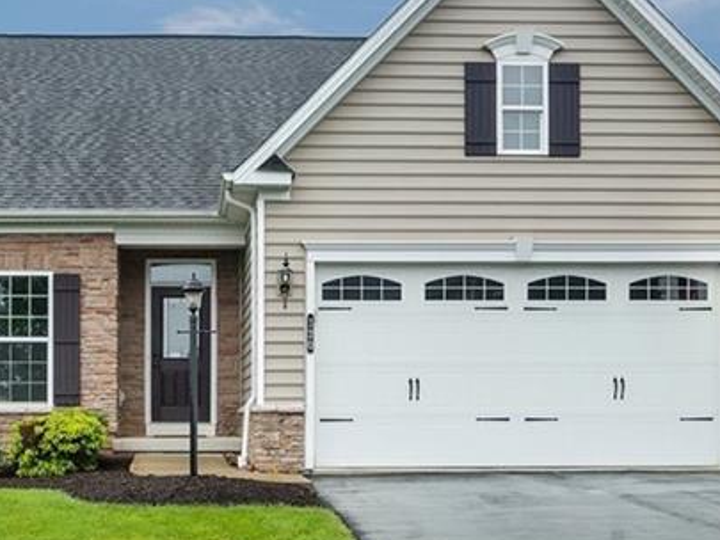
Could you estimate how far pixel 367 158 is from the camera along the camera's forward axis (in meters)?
18.9

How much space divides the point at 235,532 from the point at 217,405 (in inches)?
357

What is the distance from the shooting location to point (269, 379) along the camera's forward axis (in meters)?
18.6

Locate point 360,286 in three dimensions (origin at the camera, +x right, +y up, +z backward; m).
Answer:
(-0.01, -0.21, -19.00)

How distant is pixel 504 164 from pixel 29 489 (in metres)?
7.15

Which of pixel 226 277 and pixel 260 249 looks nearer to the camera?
pixel 260 249

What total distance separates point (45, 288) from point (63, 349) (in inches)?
36.0

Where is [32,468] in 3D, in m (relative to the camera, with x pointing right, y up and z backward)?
(-4.16, -2.52, -18.86)

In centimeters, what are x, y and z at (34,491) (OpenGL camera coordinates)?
(-361, -246, -1647)

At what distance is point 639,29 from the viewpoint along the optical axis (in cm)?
1934

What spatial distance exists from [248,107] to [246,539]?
13056mm

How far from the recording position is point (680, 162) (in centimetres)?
1945

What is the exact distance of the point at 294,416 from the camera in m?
18.6

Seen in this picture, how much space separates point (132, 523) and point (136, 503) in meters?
1.47

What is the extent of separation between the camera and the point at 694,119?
19.5 m

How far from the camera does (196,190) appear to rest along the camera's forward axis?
2169 centimetres

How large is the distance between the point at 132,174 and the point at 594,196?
689cm

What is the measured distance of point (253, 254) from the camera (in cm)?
1933

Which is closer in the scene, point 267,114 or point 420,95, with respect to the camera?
point 420,95

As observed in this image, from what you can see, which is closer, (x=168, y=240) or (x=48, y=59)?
(x=168, y=240)

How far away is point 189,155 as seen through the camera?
74.7 ft
